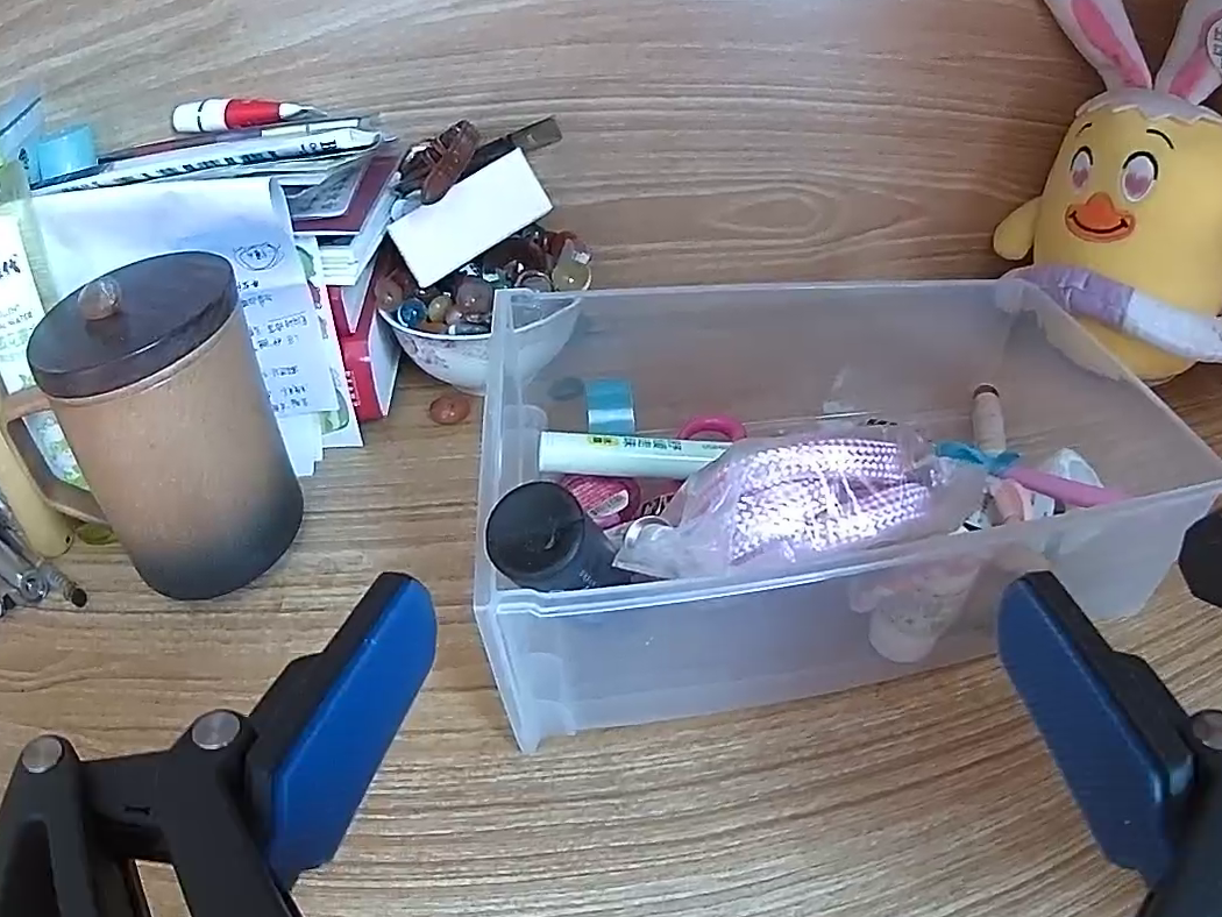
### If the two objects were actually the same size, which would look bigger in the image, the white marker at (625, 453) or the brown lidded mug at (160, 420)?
The brown lidded mug

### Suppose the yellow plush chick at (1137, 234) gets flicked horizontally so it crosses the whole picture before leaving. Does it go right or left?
Left

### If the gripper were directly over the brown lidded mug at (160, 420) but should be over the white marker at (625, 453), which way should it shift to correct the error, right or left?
Right

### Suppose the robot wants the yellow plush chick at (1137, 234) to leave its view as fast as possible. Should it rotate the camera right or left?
Left

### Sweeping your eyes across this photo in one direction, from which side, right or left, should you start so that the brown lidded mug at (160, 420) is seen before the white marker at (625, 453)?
Left

